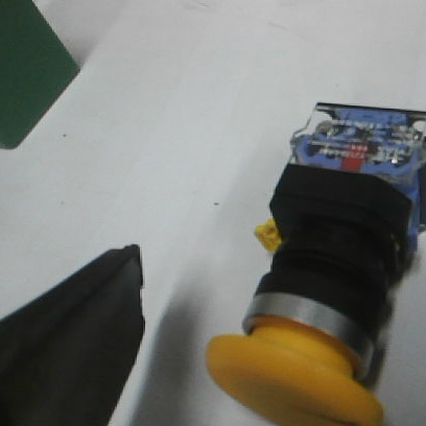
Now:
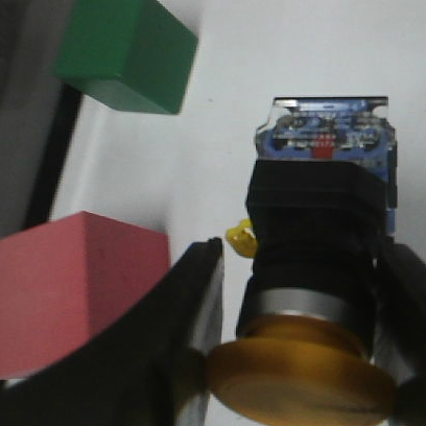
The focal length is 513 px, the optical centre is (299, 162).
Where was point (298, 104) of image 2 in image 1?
moved
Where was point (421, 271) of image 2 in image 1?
on the gripper
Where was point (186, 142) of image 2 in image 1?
[8, 183]
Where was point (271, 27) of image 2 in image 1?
[177, 65]
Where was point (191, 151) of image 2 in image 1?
[10, 196]
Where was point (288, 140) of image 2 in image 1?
moved
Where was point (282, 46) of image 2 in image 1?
[183, 84]
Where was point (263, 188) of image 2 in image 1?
moved
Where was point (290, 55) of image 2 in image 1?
[191, 95]
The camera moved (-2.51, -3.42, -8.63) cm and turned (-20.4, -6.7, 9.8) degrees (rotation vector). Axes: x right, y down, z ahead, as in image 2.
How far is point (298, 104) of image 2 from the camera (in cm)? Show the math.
Match in image 1: it moved, so can't triangulate
Depth by eye: about 13.7 cm
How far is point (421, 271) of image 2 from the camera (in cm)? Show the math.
Match in image 1: it moves with the camera, so can't triangulate
Depth by eye: about 9.6 cm
